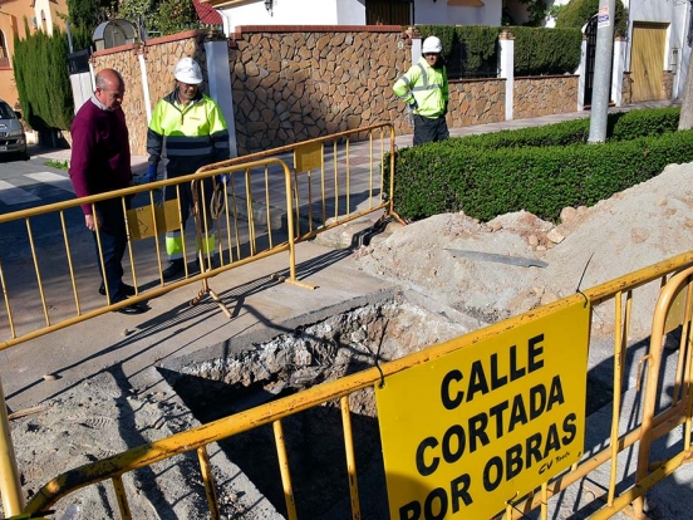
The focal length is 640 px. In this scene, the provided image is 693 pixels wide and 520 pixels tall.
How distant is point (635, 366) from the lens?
4.53 meters

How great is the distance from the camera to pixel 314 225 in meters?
7.23

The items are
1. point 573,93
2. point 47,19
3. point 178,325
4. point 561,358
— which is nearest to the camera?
point 561,358

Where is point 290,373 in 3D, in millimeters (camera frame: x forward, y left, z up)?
(4810, 421, -856)

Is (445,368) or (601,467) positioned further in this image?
(601,467)

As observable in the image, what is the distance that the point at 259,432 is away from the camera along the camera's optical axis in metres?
4.70

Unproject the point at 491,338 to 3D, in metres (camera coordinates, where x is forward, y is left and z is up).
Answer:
(2.05, -0.47, -0.25)

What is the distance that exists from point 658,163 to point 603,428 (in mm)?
3791

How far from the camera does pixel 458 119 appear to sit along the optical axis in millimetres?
16223

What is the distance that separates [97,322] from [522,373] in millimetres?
3613

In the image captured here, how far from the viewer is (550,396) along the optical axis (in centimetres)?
233

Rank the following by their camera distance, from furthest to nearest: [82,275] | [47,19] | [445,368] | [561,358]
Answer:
[47,19] > [82,275] > [561,358] > [445,368]

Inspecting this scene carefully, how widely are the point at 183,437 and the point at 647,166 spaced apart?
20.1 ft

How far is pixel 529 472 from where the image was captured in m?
2.34

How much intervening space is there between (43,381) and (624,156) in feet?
18.3

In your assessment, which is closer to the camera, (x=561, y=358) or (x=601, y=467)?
(x=561, y=358)

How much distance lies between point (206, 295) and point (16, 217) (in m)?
1.71

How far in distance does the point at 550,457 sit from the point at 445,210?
4.73m

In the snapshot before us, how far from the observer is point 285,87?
42.2 ft

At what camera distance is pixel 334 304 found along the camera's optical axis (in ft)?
16.9

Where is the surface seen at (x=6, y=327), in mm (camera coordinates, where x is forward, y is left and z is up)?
(4878, 2589, -512)

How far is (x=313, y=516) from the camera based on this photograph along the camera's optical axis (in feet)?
14.1
